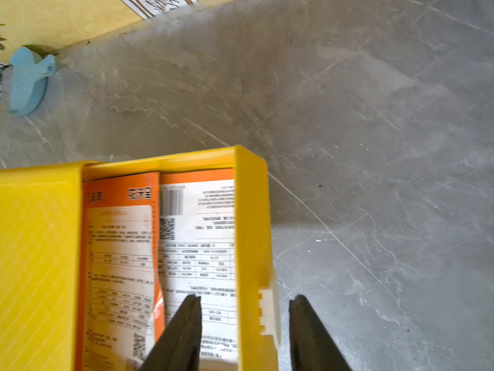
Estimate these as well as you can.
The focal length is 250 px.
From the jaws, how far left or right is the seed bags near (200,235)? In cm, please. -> 3.1 cm to the left
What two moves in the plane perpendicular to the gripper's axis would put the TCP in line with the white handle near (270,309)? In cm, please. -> 1.7 cm to the right, 4.5 cm down
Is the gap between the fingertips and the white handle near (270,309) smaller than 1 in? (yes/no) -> no
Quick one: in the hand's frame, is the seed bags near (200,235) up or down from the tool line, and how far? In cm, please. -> 4.7 cm down
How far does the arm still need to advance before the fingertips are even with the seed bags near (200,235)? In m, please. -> 0.091 m
